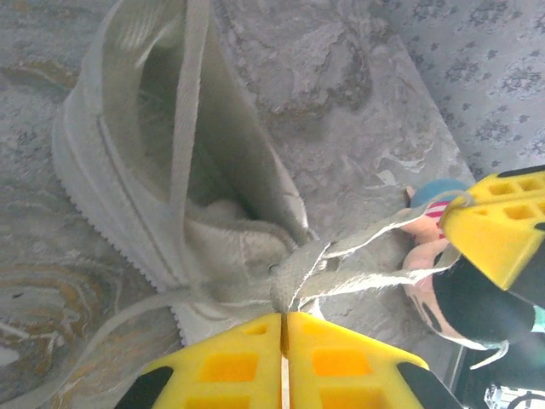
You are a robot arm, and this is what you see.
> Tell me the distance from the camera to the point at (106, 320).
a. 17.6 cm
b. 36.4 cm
a. 17.6 cm
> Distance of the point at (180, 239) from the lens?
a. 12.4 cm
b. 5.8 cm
a. 12.4 cm
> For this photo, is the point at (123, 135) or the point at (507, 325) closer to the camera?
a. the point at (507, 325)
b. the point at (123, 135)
b. the point at (123, 135)
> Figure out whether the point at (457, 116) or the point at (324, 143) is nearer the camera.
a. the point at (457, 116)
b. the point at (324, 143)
b. the point at (324, 143)
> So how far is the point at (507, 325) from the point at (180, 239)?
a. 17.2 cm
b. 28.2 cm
b. 28.2 cm
